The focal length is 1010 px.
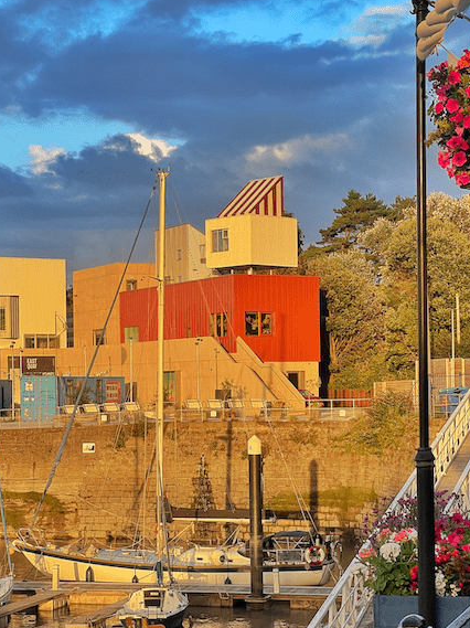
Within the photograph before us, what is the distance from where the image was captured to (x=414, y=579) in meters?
7.27

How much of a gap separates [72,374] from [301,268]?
16803 mm

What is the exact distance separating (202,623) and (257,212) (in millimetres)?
36614

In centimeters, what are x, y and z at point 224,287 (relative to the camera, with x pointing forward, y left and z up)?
(5641, 58, 147)

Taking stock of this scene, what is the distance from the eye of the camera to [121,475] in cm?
4675

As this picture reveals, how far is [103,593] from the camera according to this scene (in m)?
30.6

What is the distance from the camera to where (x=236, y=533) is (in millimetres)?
33527

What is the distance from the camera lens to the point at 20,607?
28.8 metres

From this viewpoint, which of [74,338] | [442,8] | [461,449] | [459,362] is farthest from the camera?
[74,338]

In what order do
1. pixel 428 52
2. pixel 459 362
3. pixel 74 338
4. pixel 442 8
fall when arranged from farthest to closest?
pixel 74 338 > pixel 459 362 > pixel 428 52 > pixel 442 8

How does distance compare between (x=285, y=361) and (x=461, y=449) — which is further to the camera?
(x=285, y=361)

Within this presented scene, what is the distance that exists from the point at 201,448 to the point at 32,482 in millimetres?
8772

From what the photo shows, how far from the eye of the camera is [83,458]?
4749cm

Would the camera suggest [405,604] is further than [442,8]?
Yes

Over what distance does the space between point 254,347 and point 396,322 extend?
7990 millimetres

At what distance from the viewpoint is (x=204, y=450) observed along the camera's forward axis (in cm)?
4547

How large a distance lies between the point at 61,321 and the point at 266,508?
31615 mm

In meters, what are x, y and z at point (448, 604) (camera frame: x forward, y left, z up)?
(7.04, -1.52, -2.07)

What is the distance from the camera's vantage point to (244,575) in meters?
30.9

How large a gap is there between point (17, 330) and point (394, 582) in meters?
65.0

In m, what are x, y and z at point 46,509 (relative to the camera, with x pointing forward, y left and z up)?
(47.61, 8.95, -9.29)

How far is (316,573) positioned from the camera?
1207 inches

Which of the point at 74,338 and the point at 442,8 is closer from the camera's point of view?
the point at 442,8
